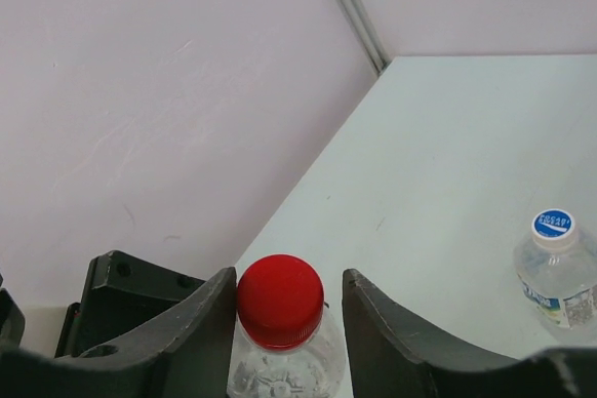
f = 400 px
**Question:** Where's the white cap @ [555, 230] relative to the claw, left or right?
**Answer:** right

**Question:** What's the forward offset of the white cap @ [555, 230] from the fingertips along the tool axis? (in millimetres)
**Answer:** around 109 millimetres

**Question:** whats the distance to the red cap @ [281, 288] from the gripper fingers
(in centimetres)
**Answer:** around 1.3 centimetres

